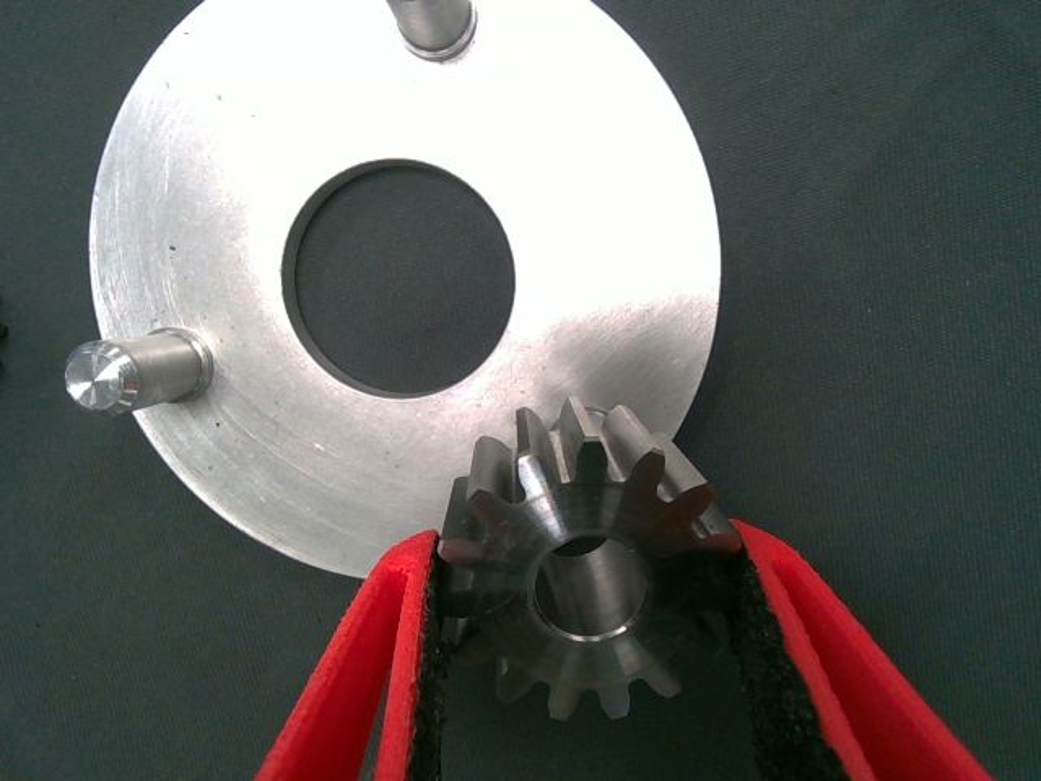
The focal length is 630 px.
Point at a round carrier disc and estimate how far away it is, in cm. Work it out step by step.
Position in the image: (213, 213)
Opposite edges: (93, 288), (718, 288)
Apparent size = 718 − 93 = 625 px
True size ≈ 13.8 cm
Distance = focal length × true size / apparent size = 630 × 13.8 / 625 = 13.9 cm
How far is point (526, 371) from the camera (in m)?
0.139
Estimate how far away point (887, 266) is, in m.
0.138
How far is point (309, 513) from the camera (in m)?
0.146
